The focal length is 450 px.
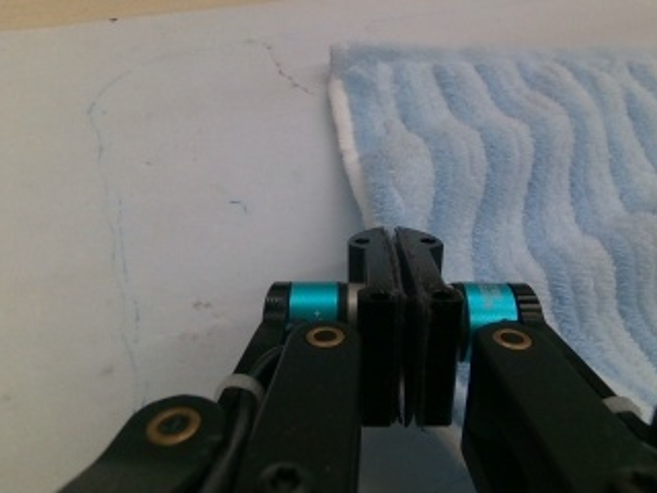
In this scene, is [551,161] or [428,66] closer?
[551,161]

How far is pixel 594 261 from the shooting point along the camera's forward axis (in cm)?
11.3

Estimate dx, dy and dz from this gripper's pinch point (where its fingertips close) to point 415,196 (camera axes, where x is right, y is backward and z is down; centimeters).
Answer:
(1.0, -1.5, -2.1)

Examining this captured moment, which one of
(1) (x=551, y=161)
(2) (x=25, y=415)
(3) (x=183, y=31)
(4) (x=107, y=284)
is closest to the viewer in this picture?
(2) (x=25, y=415)

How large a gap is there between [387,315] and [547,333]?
0.093 ft

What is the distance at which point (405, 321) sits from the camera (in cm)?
8.0

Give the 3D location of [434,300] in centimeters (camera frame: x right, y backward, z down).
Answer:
(1.8, -7.4, 0.9)

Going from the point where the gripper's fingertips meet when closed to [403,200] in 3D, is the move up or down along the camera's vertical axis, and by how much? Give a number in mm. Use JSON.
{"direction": "up", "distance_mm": 19}

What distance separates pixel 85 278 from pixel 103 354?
0.078 ft

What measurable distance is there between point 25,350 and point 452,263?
107 millimetres

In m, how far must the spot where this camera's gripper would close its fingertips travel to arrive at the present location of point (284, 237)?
0.036

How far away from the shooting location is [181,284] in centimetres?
12.2

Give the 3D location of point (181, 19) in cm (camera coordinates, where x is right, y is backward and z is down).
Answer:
(-6.5, -19.8, -10.0)

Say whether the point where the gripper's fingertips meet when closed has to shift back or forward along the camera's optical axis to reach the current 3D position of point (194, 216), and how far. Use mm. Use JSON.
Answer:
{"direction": "forward", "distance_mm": 23}

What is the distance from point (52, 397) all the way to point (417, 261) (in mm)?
88

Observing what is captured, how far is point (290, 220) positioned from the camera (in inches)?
5.37

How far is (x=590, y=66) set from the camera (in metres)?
0.175

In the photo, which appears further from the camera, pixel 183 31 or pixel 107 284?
pixel 183 31

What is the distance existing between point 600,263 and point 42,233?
15.3cm

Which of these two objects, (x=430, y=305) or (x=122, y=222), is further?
(x=122, y=222)

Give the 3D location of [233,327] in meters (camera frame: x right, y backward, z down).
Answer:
(-0.024, -0.115, 0.021)

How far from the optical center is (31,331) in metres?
0.112

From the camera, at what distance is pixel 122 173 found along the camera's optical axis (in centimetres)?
14.4

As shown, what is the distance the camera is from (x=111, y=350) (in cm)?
11.0

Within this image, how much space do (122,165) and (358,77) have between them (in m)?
0.093

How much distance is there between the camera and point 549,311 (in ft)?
0.340

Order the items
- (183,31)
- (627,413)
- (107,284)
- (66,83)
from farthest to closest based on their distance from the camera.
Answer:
1. (183,31)
2. (66,83)
3. (107,284)
4. (627,413)
